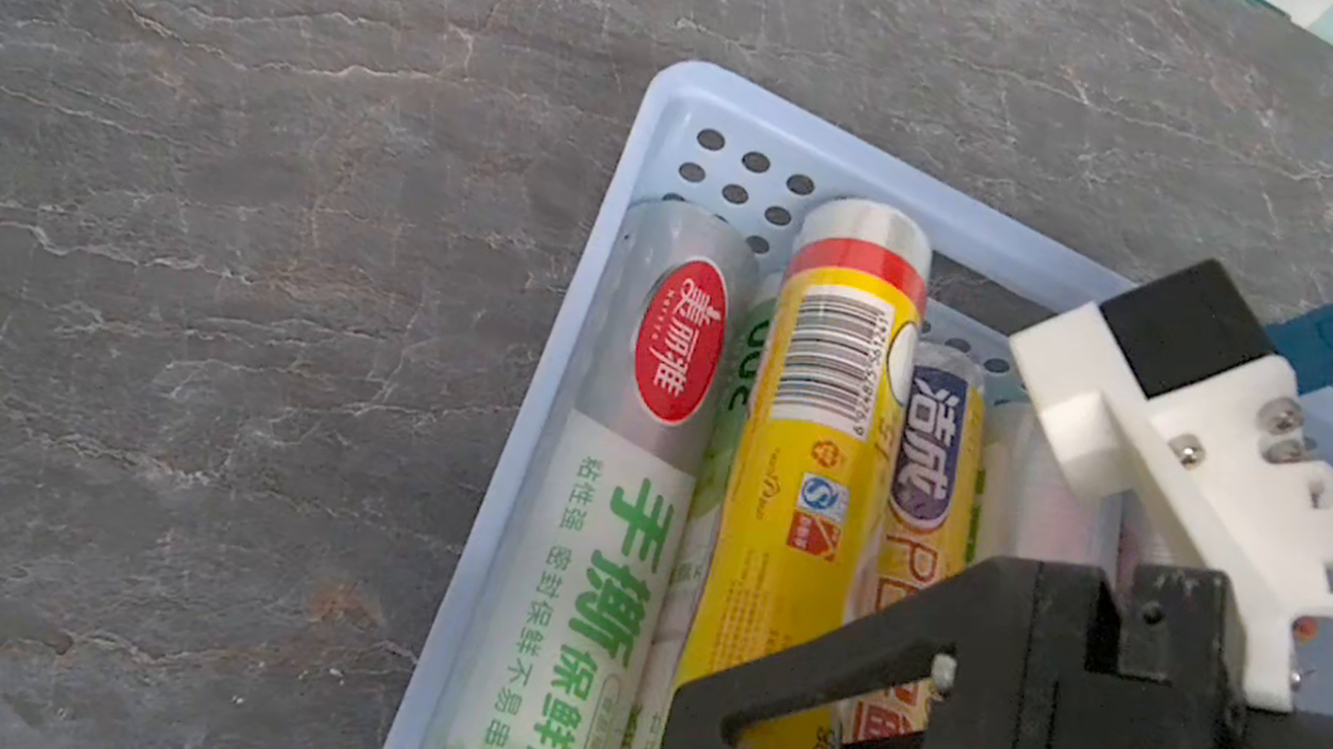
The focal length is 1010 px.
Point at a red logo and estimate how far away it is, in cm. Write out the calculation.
Pixel: (682, 333)
Endpoints: (657, 418), (704, 261)
Size in the image = √((704 - 657)² + (418 - 261)²) = 164 px
True size ≈ 4.9 cm
Distance from the camera = focal length × true size / size in the image = 1010 × 4.9 / 164 = 30.2 cm
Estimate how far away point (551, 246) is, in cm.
34.8
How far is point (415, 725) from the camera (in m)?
0.198
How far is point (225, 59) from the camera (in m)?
0.341
